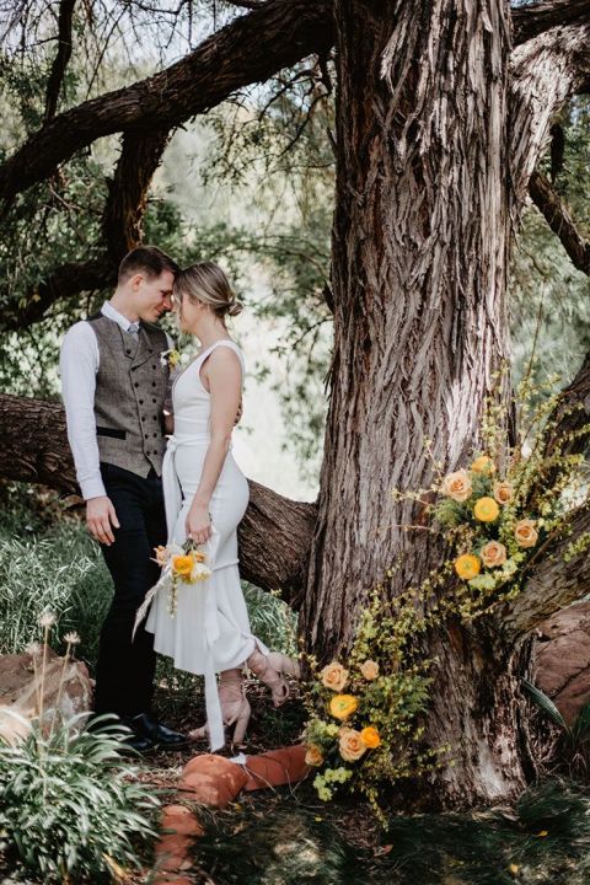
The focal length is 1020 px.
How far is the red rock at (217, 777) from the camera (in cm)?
365.8
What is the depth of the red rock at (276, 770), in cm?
388.7
